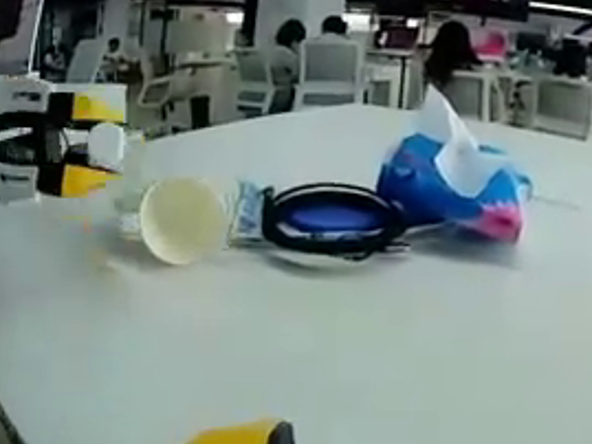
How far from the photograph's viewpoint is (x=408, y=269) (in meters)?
0.38

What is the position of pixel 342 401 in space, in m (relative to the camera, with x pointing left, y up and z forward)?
(-0.020, -0.096, 0.238)

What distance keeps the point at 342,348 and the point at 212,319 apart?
0.09m

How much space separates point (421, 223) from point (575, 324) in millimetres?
177

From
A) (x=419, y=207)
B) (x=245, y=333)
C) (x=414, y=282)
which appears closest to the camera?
(x=245, y=333)

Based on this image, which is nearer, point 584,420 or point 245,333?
point 584,420

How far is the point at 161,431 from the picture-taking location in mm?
218

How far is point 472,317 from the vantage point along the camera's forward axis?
1.014 feet

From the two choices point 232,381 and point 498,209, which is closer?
point 232,381

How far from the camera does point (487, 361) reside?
0.26 metres

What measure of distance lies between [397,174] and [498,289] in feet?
0.47

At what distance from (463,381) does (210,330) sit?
0.542ft

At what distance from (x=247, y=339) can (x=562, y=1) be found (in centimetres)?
543.2

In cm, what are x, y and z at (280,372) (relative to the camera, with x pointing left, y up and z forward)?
(1.3, -8.6, 26.3)

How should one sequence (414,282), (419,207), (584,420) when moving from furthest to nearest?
(419,207) > (414,282) > (584,420)

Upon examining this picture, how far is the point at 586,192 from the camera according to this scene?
0.62 meters

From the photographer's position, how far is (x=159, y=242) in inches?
15.49

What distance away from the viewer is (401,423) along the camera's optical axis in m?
0.22

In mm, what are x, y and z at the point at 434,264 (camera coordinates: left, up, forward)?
(-120, -38, 390)

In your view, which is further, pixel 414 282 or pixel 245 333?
pixel 414 282

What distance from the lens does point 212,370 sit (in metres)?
0.27

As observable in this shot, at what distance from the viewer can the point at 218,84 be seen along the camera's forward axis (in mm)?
3497

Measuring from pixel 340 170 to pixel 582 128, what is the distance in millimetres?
2567
